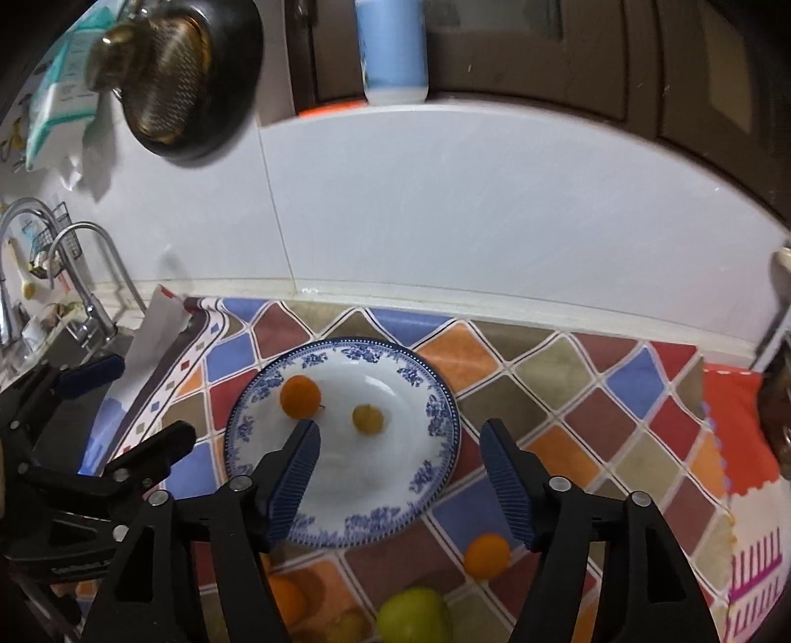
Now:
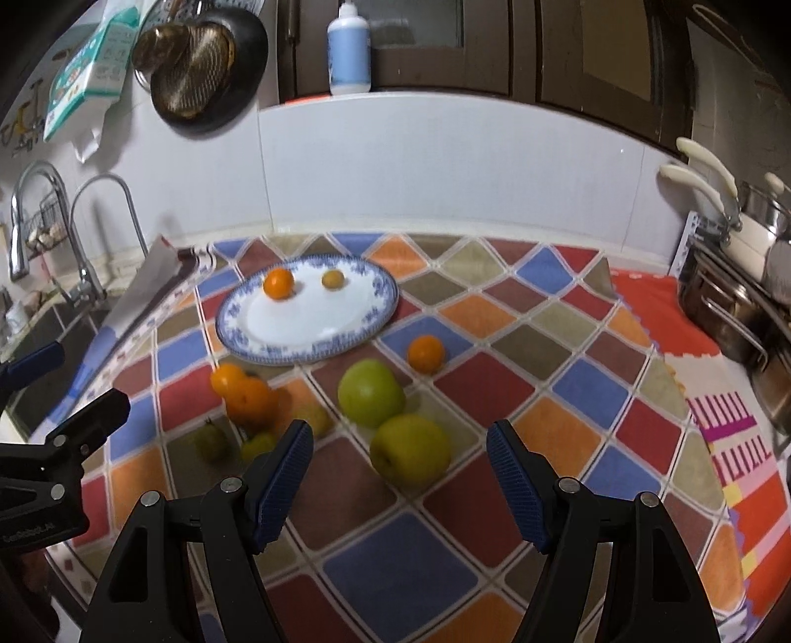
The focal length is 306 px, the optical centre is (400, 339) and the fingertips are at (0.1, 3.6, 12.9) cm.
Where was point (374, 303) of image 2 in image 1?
[428, 451]
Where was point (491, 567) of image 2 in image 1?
out of view
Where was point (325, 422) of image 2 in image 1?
[363, 624]
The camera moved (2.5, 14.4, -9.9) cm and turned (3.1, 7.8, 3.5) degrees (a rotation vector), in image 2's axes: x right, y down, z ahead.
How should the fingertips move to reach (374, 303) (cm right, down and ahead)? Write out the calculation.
Match in image 1: (428, 451)
Lens distortion: small
Without the rotation = (428, 451) rotated by (-3.1, -7.8, -3.5) degrees = (394, 469)
Shift in y = 469 - 303 = 166 px
Pixels from centre = 469 - 339 = 130 px
Depth = (focal length * move down - pixels from centre * move ahead) / shift = (306 * 14.4 - 130 * (-9.9)) / 166 = (4406.4 - (-1287)) / 166 = 5693.4 / 166 = 34.3 cm
Right of the camera = (x - centre x) * depth / focal length = (374 - 400) * 34.3 / 306 = -2.9 cm
Down from the camera = (y - centre y) * depth / focal length = (303 - 339) * 34.3 / 306 = -4.0 cm
Offset = (right, down, depth) - fingertips = (-2.9, -4.0, 34.3) - (0.1, 3.6, 12.9) = (-3.0, -7.6, 21.4) cm
Between the fingers? no
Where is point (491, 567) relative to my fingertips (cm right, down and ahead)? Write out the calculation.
Match in image 1: out of view, so can't triangulate
Estimated depth ~ 14.1 cm
Right of the camera ~ 5.5 cm
Down from the camera ~ 13.8 cm
Offset = (right, down, depth) - fingertips = (5.5, 13.8, 14.1) - (0.1, 3.6, 12.9) = (5.4, 10.2, 1.2) cm
Between the fingers? no
